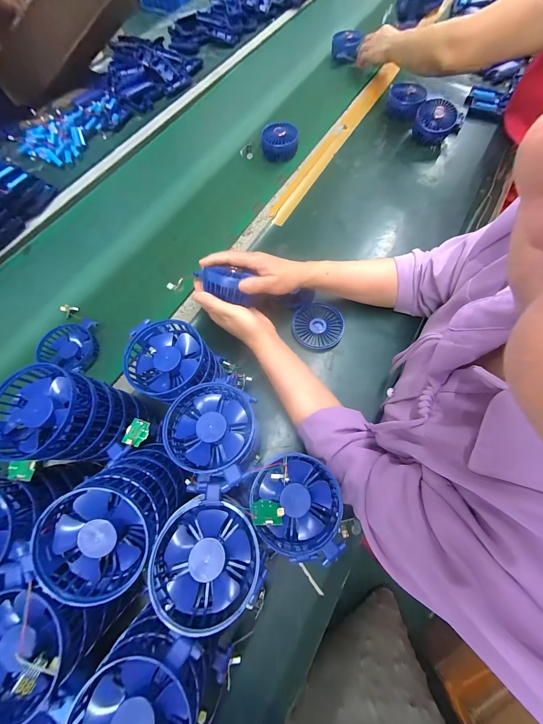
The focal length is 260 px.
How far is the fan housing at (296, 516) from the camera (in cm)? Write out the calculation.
Endpoints: (299, 453), (299, 563)
Real span: about 11.6 cm
Apparent span = 563 - 453 = 110 px
Depth = focal length * real span / apparent span = 260 * 11.6 / 110 = 27.4 cm
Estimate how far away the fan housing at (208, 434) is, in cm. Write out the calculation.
Endpoints: (161, 428), (256, 428)
Real span: about 10.1 cm
Apparent span = 256 - 161 = 95 px
Depth = focal length * real span / apparent span = 260 * 10.1 / 95 = 27.6 cm
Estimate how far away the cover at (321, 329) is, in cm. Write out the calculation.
Endpoints: (291, 326), (344, 326)
Real span: about 9.5 cm
Apparent span = 344 - 291 = 53 px
Depth = focal length * real span / apparent span = 260 * 9.5 / 53 = 46.6 cm
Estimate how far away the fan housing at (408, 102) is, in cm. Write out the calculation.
Endpoints: (386, 99), (426, 99)
Real span: about 9.4 cm
Apparent span = 426 - 386 = 40 px
Depth = focal length * real span / apparent span = 260 * 9.4 / 40 = 61.1 cm
